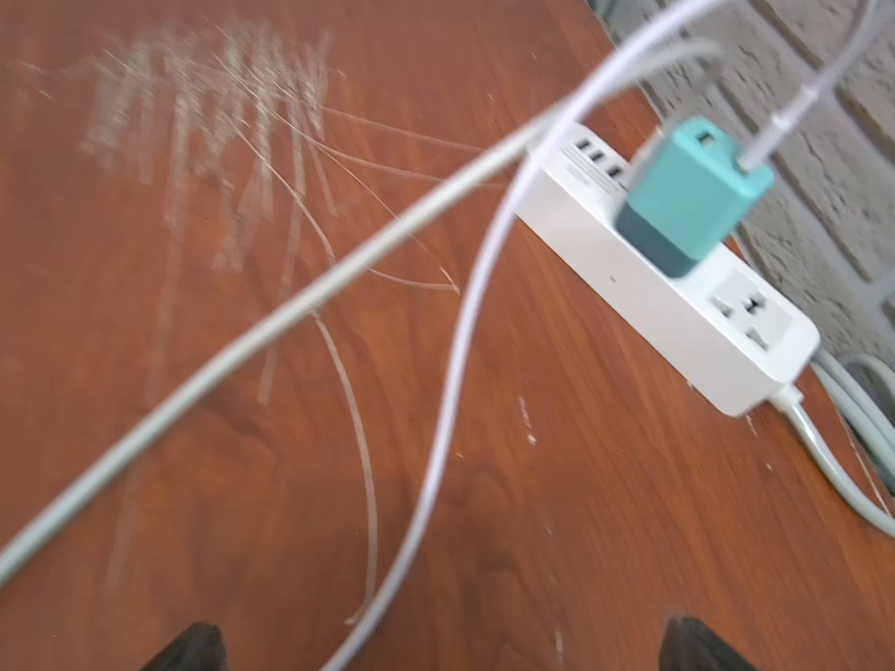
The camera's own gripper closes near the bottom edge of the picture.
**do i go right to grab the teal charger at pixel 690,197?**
yes

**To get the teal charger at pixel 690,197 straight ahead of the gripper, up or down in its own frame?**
up

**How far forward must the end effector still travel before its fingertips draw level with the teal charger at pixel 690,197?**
approximately 0.144 meters

